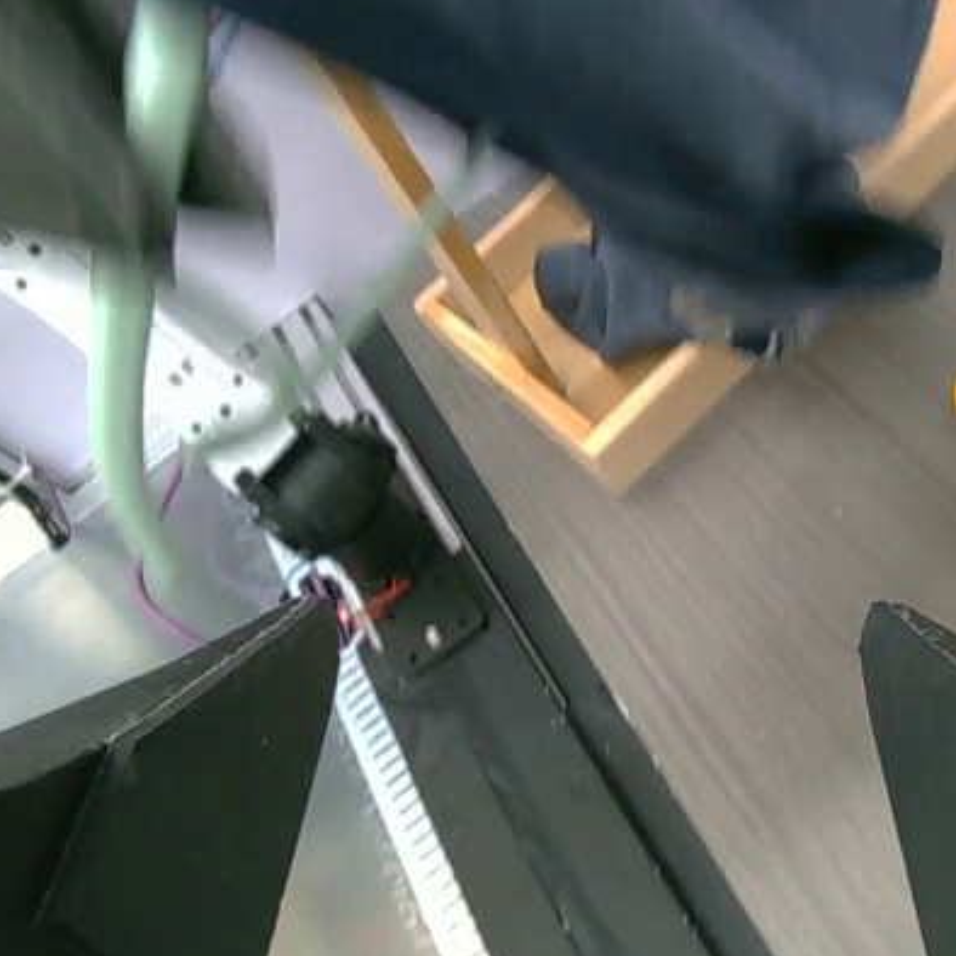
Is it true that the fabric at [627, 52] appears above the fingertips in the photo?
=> yes
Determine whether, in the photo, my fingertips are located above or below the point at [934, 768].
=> above
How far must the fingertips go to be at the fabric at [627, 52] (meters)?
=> 0.086
